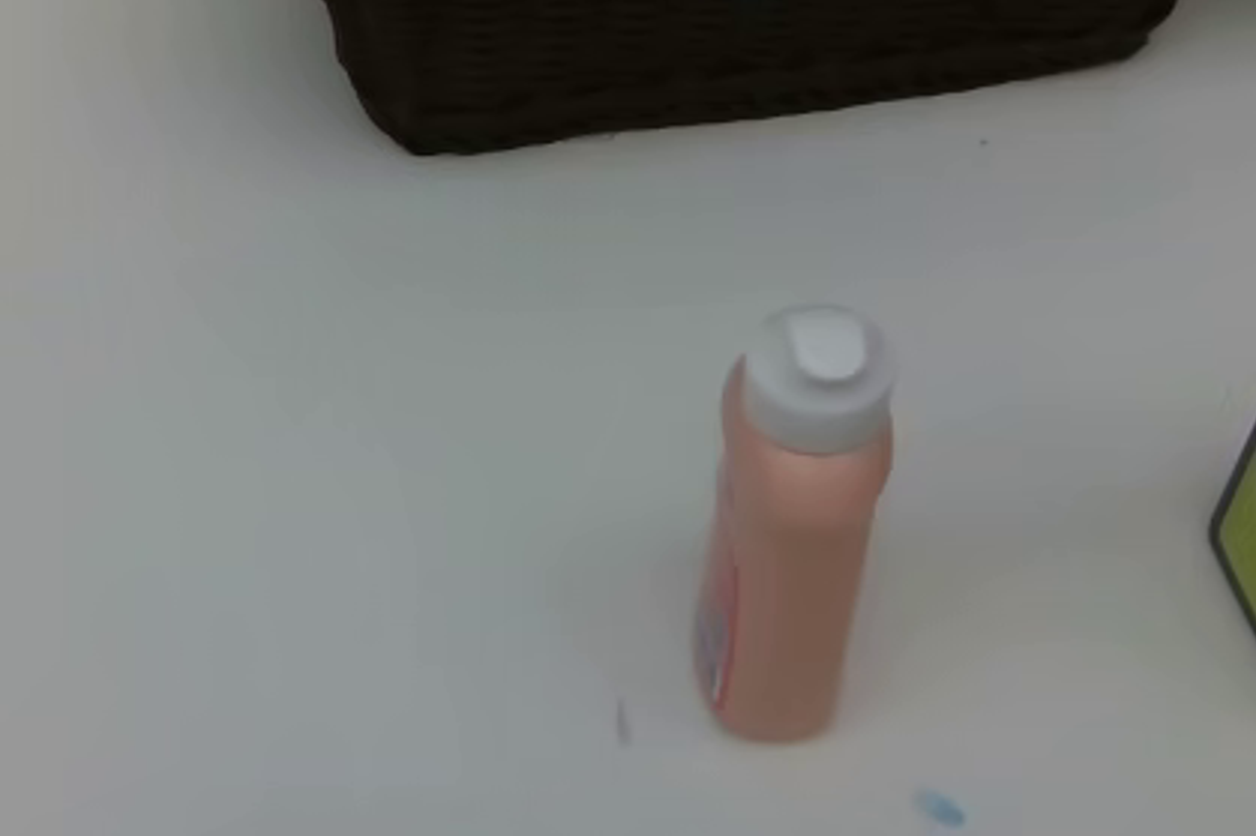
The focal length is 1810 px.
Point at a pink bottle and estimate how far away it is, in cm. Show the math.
Location: (810, 397)
Edge pixels: (718, 514), (867, 532)
Apparent size = sqrt((867 - 718)**2 + (532 - 514)**2) = 150 px
True size ~ 3.0 cm
Distance = focal length * true size / apparent size = 1810 * 3.0 / 150 = 36.2 cm
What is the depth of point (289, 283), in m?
0.532
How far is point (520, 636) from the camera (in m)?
0.445
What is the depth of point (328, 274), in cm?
53.4
